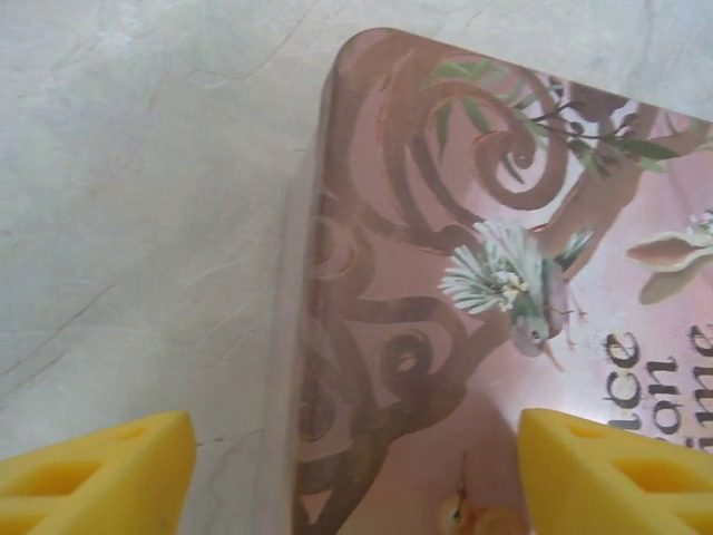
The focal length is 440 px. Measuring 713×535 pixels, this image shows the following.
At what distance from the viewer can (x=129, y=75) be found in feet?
0.543

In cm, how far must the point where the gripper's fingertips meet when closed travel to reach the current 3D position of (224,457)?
8.0

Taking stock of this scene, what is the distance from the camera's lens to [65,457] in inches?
2.78

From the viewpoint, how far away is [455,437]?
86mm

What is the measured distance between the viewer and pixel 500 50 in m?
0.221

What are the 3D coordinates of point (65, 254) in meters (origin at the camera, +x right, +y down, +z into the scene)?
(-0.098, -0.005, 0.149)

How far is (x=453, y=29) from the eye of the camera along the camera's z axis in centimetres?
21.5

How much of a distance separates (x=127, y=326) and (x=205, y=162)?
67mm

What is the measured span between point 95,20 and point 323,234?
0.150m

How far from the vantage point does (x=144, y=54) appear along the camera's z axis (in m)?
0.168

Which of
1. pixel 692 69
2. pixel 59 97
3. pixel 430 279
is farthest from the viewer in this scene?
pixel 692 69

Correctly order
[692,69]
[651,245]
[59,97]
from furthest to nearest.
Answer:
[692,69], [59,97], [651,245]

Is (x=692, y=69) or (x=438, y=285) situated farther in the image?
(x=692, y=69)

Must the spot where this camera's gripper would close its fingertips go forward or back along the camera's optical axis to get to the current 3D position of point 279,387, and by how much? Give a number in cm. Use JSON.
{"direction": "forward", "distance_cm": 6.8}

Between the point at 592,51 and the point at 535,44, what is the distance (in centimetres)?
3.8

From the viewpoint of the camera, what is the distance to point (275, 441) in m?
0.158

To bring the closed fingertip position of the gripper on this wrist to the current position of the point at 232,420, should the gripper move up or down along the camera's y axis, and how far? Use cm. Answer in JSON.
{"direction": "down", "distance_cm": 1.9}

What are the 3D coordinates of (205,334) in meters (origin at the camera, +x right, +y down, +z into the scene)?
(-0.052, 0.024, 0.157)

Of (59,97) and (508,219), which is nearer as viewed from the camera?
(508,219)

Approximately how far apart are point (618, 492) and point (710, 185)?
104mm

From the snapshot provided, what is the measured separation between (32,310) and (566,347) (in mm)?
160

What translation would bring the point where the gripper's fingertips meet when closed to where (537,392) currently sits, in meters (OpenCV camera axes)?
(0.040, -0.008, 0.001)

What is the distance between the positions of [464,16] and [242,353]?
19.4cm

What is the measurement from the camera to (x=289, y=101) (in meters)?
0.182

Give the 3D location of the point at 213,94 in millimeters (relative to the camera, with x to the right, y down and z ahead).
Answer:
(-55, -70, 174)

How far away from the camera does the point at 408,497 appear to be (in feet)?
0.269
